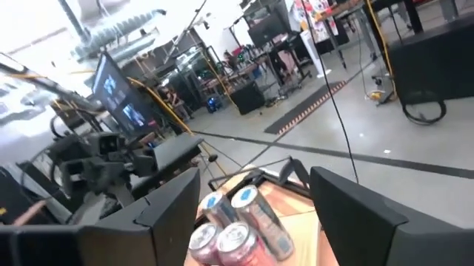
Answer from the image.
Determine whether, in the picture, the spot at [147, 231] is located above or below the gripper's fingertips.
below

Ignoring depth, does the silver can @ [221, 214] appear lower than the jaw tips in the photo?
yep

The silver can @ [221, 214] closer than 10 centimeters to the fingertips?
nope

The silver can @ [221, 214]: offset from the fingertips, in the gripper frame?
left 3.7 centimeters, down 23.6 centimeters, forward 26.2 centimeters

